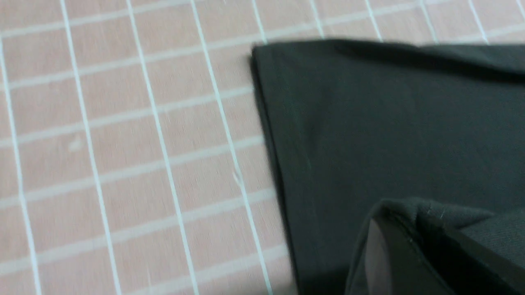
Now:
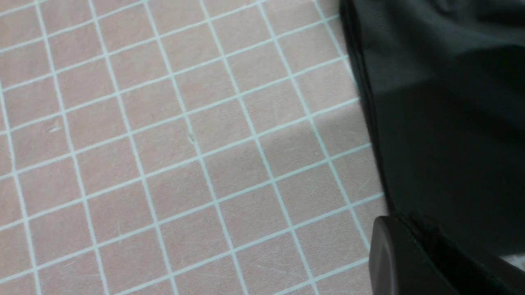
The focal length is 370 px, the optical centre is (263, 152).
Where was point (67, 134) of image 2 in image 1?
[91, 153]
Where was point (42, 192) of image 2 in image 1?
[56, 223]
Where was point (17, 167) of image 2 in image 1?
[25, 190]
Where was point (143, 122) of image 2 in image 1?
[183, 150]
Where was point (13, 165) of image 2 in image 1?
[20, 187]
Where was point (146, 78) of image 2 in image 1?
[189, 95]
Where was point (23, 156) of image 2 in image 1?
[33, 177]
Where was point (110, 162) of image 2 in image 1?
[142, 194]
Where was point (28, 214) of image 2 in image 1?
[39, 248]
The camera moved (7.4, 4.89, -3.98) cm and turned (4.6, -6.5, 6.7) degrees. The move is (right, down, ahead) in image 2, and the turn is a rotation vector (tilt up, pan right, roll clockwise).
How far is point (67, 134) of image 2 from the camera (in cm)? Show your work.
In image 1: (91, 153)
Lens distortion: small
Corrected for the turn = (91, 153) rotated by (-4.6, 6.5, -6.7) degrees = (142, 199)
Disparity in x = 142 - 67 = 75 px
Pixels from centre = 142 - 263 = -121 px
Depth = (focal length · move right - pixels from centre · move ahead) / disparity = (370 · 7.4 - (-121) · (-3.98)) / 75 = (2738 - 481.58) / 75 = 2256.42 / 75 = 30.1 cm
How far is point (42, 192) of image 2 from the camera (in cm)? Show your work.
In image 1: (56, 223)
Lens distortion: small
Corrected for the turn = (56, 223) rotated by (-4.6, 6.5, -6.7) degrees = (115, 270)
Disparity in y = 270 - 192 = 78 px
Pixels from centre = 270 - 152 = 118 px
Depth = (focal length · move down - pixels from centre · move ahead) / disparity = (370 · 4.89 - 118 · (-3.98)) / 78 = (1809.3 - (-469.64)) / 78 = 2278.94 / 78 = 29.2 cm
